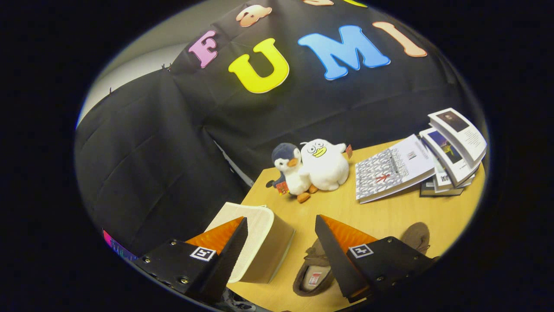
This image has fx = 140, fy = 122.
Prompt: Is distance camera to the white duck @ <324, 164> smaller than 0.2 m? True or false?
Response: false

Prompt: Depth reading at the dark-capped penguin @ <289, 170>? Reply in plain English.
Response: Roughly 0.485 m.

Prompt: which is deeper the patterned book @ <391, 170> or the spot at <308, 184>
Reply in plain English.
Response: The farther one is the spot at <308, 184>.

